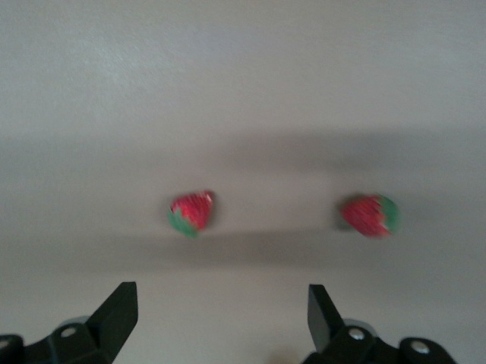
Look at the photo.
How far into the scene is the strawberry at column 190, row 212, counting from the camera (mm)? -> 214 millimetres
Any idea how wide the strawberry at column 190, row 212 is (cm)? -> 3.0 centimetres
